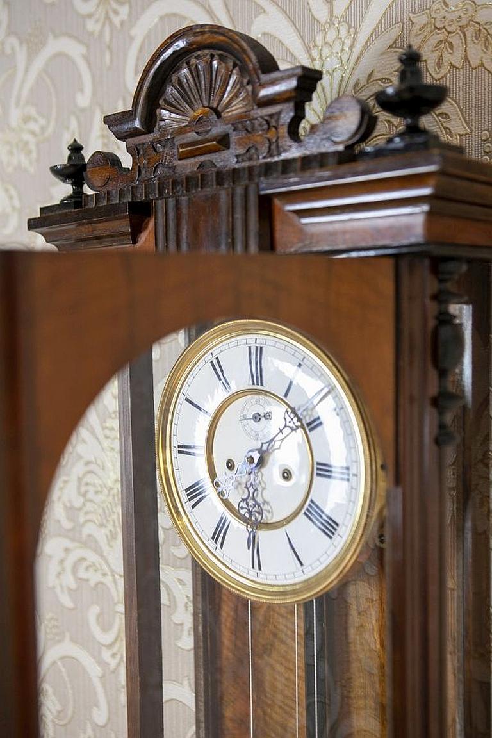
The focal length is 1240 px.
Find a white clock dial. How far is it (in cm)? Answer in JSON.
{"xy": [266, 460], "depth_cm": 94.4}
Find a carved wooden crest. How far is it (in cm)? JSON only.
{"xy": [218, 111], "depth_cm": 91.5}
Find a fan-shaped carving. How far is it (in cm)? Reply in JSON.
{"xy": [204, 91], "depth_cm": 92.5}
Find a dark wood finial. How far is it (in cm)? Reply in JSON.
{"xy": [410, 106], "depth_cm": 79.3}
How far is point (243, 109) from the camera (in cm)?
89.4
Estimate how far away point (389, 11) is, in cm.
102.5
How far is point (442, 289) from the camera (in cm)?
79.3
